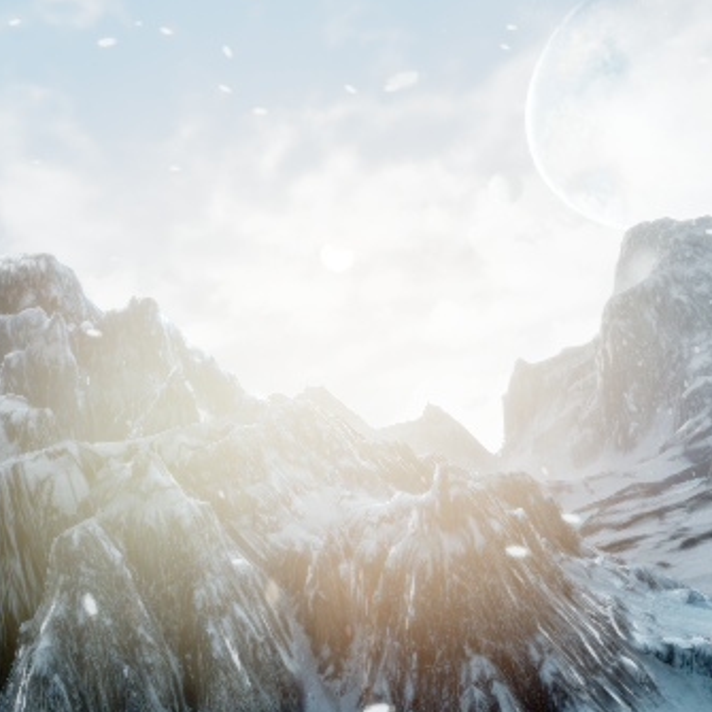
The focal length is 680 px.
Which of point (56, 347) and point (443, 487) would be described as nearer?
point (443, 487)

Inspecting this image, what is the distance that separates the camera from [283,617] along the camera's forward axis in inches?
295

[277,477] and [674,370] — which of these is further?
[674,370]

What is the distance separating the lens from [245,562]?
7.84m

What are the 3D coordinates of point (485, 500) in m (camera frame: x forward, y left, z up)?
(7.49, -1.41, -1.56)

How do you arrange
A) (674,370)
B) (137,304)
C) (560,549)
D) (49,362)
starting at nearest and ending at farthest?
(560,549) → (49,362) → (137,304) → (674,370)

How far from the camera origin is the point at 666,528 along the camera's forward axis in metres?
23.3

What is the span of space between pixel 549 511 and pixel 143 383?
1866 centimetres

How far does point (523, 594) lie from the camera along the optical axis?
6681 mm

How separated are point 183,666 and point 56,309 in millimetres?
24233

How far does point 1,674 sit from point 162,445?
3.41 meters

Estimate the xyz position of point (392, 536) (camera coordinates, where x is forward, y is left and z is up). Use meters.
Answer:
(8.08, -0.42, -2.10)

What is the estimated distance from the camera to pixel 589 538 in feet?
88.8

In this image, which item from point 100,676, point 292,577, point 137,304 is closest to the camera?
point 100,676

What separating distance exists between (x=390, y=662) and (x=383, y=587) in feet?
2.41

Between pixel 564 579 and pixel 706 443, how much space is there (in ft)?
190

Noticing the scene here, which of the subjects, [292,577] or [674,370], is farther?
[674,370]

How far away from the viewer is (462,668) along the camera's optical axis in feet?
20.2

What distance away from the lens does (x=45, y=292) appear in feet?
94.6

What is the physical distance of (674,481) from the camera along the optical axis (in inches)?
1983

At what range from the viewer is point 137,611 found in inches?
272

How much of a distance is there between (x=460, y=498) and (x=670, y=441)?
2602 inches

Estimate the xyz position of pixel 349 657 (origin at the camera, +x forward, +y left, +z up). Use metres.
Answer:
(7.06, 0.06, -3.04)
